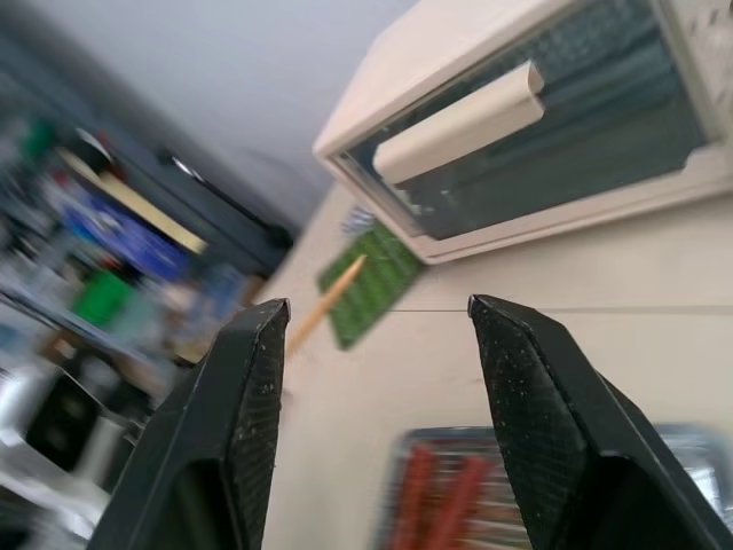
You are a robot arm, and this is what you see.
[request] I want the one farther from the camera, point 512,174 or point 266,358. Answer in JSON.
[reply] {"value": "point 512,174"}
[request] what is distance of point 401,158 to the camera
I need it in centimetres. Answer in JSON.
[reply] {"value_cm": 36.4}
[request] What's the z-distance of point 436,533 from the camera (centimetres)? Answer in JSON.
[reply] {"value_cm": 31.0}
[request] Let me know the depth of point 696,159. I need it in centimetres. Answer in JSON.
[reply] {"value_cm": 29.4}
[request] Report the depth value at point 691,119. I need it in centimetres. Answer in JSON.
[reply] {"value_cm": 27.7}
[request] Tell me the distance between point 512,174 and point 401,158. I need it in centimetres. Answer in JSON.
[reply] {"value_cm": 9.3}
